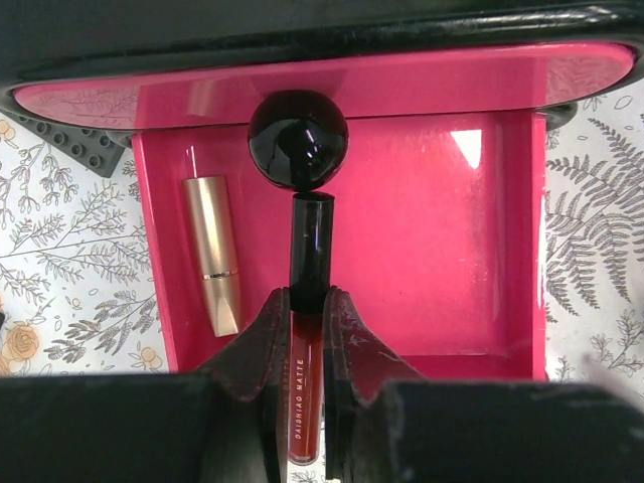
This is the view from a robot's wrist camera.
Q: Camera distance of the spot at pixel (551, 239), in m?
A: 0.263 m
Q: Camera-to-spot at pixel (20, 233) range, in m?
A: 0.321 m
Q: Find the depth of the spot at pixel (151, 69). (Unit: m)
A: 0.111 m
Q: Is the spot at pixel (13, 146) nearer to the camera than the spot at pixel (186, 141), or the other way round?
A: the spot at pixel (186, 141)
Q: How far does the spot at pixel (519, 213) lie from the point of view of this shot, in m?
A: 0.183 m
